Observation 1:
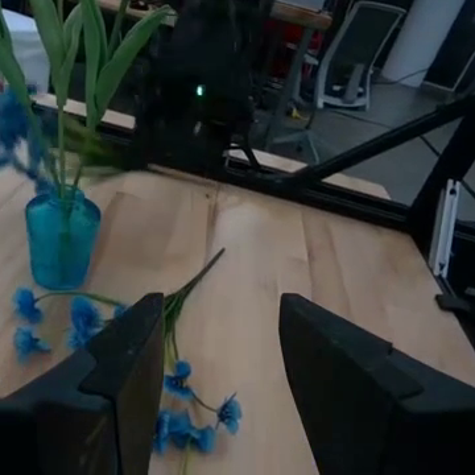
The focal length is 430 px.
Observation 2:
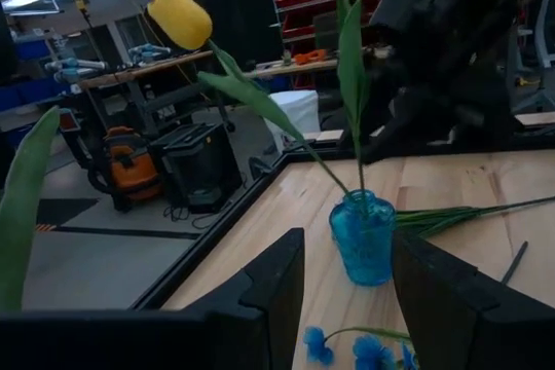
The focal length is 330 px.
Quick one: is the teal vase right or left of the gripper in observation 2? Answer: Right.
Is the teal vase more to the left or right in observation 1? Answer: Left.
